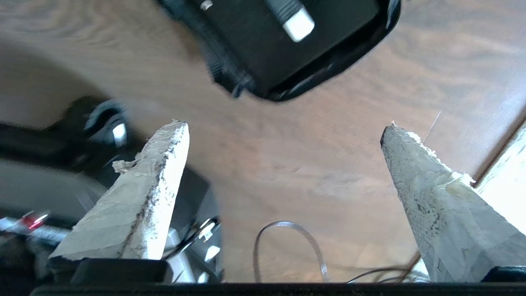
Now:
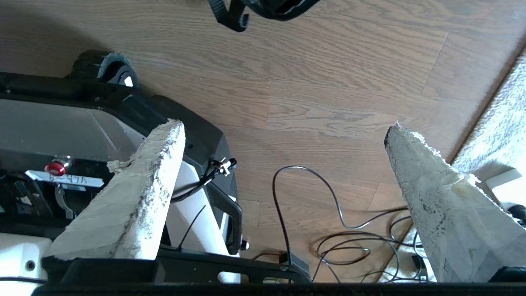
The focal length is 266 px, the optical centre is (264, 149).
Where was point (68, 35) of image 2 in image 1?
[65, 76]
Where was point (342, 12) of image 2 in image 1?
[338, 83]
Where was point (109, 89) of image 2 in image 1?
[94, 148]
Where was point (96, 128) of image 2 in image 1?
[74, 191]
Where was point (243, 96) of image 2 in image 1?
[234, 149]
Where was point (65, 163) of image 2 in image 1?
[42, 216]
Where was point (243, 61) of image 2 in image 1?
[237, 118]
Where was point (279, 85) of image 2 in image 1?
[271, 142]
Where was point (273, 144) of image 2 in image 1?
[261, 196]
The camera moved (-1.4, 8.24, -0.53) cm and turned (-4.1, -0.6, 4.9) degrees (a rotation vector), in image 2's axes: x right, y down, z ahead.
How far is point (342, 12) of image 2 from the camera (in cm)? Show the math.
Same point in image 1: (338, 83)
Lens distortion: small
Corrected for the turn = (338, 83) rotated by (4.1, 0.6, -4.9) degrees = (336, 56)
Parallax in y = 56 - 12 = 44 px
Pixels from centre = 56 - 149 = -93 px
Depth = (focal length · move down - pixels from centre · move ahead) / parallax = (266 · 8.24 - (-93) · (-0.53)) / 44 = (2191.84 - 49.29) / 44 = 2142.55 / 44 = 48.7 cm
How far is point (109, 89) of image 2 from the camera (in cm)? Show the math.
Same point in image 1: (94, 148)
Lens distortion: small
Corrected for the turn = (94, 148) rotated by (4.1, 0.6, -4.9) degrees = (97, 143)
Parallax in y = 143 - 89 = 54 px
Pixels from centre = 143 - 149 = -6 px
Depth = (focal length · move down - pixels from centre · move ahead) / parallax = (266 · 8.24 - (-6) · (-0.53)) / 54 = (2191.84 - 3.18) / 54 = 2188.66 / 54 = 40.5 cm
